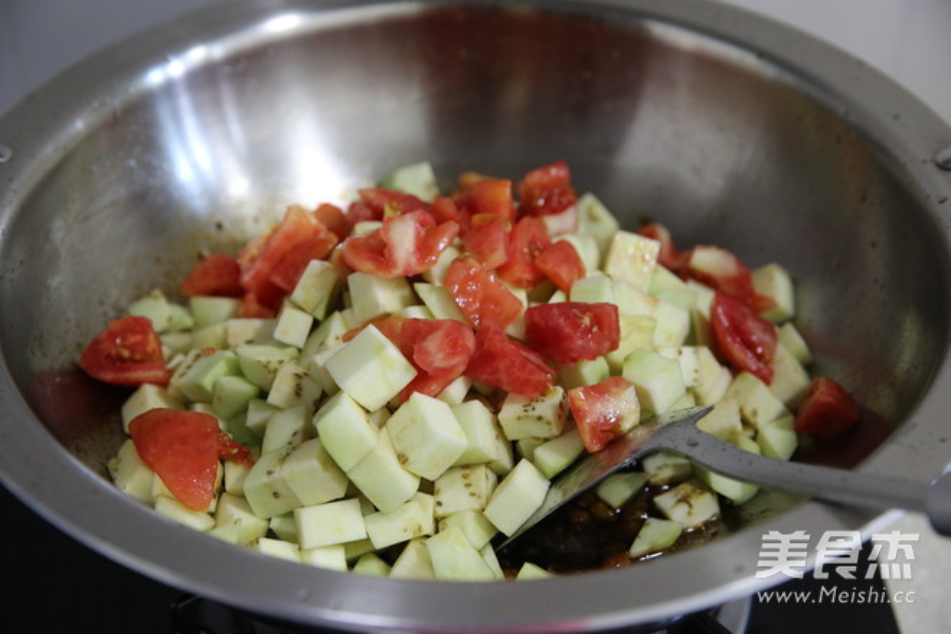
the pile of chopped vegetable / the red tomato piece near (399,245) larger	The pile of chopped vegetable
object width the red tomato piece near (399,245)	2.0cm
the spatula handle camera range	39.8cm
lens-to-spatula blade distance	45.8cm
